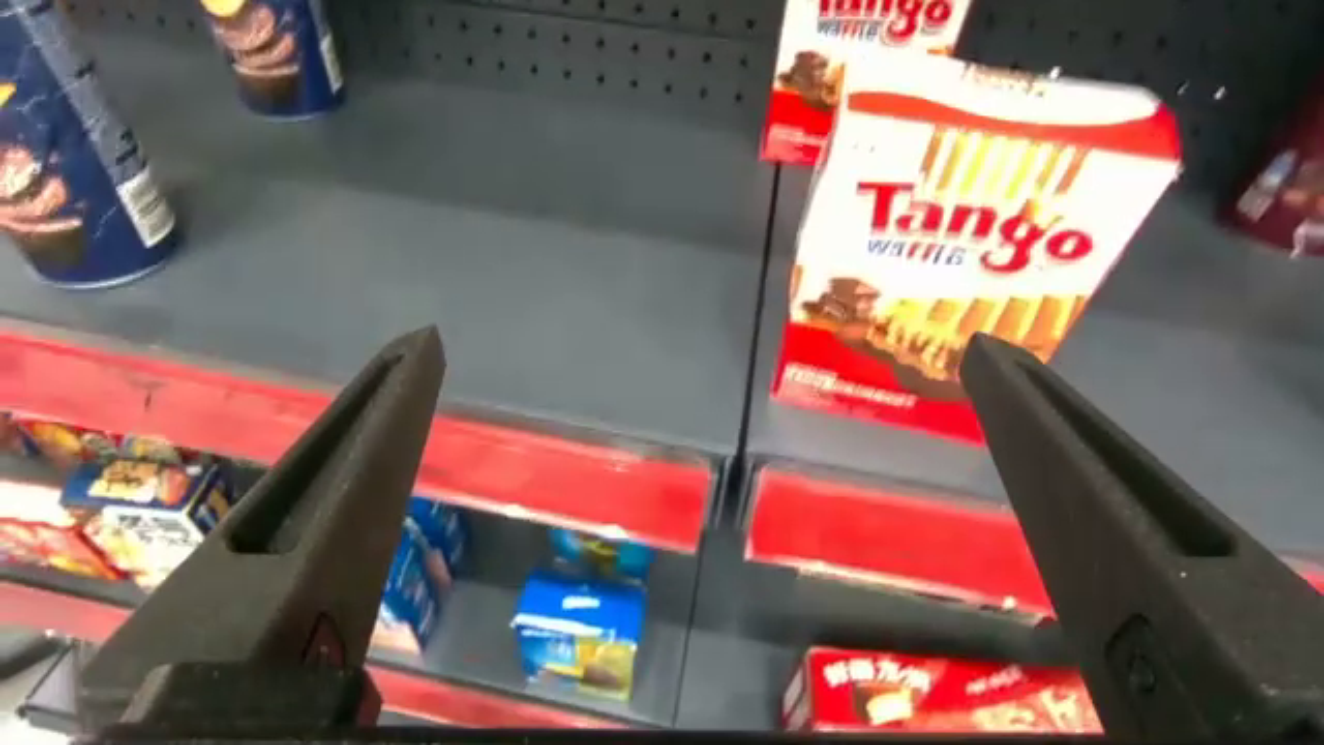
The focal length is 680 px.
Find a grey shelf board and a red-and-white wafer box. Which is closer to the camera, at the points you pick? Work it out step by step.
Grey shelf board: pixel (530, 220), depth ~ 39.5 cm
Red-and-white wafer box: pixel (996, 174), depth ~ 21.7 cm
Comparison: 21.7 < 39.5
Closer: red-and-white wafer box
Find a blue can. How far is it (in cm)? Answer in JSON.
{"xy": [85, 210], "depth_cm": 30.4}
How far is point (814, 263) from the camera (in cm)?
25.8
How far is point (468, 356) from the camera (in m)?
0.318
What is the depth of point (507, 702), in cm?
61.2
